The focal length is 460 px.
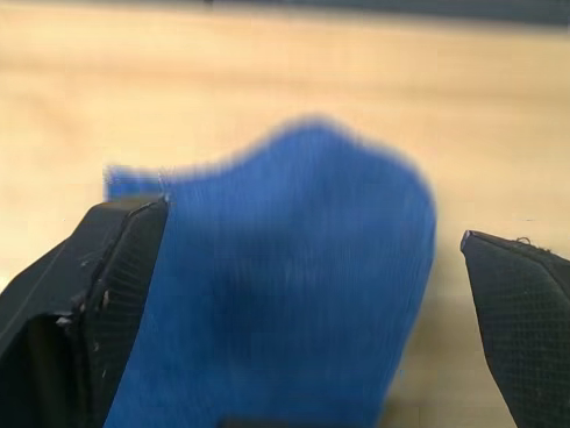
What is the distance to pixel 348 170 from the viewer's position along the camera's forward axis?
13.4 centimetres

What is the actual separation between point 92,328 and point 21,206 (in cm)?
9.9

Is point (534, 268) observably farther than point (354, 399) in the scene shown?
No

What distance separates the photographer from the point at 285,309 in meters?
0.117

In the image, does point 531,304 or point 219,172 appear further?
point 219,172

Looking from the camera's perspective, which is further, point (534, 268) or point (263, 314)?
point (263, 314)

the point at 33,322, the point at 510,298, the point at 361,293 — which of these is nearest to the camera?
the point at 33,322

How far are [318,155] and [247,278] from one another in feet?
0.140

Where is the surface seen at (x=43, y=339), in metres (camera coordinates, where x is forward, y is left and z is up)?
(0.061, 0.032, -0.017)

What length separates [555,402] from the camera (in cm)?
7.2

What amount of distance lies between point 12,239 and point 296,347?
9.4 centimetres

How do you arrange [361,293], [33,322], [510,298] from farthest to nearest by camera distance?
1. [361,293]
2. [510,298]
3. [33,322]

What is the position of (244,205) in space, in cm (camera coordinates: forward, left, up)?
(12.8, 1.1, 0.2)

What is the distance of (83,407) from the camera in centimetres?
6.8

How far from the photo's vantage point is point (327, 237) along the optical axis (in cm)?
12.4

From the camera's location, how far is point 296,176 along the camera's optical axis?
0.434 feet

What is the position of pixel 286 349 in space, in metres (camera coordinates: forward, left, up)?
(0.113, 0.000, -0.033)

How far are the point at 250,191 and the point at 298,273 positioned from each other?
28 mm

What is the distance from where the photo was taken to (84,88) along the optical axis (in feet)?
0.525

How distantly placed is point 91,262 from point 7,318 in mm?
13

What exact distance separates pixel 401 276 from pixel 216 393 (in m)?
0.054

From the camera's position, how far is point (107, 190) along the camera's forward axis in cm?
14.2

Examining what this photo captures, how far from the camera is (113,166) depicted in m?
0.147
